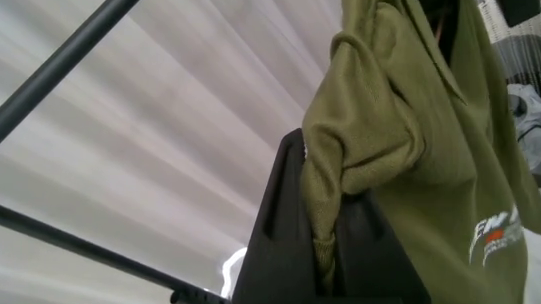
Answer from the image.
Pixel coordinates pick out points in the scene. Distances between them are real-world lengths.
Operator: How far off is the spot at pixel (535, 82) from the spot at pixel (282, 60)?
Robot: roughly 34.6 in
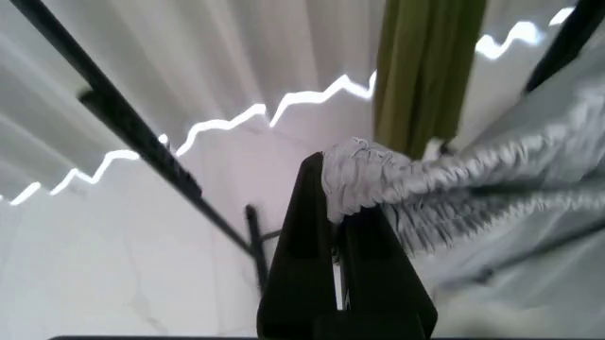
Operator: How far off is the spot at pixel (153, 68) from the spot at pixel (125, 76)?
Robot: roughly 3.6 in
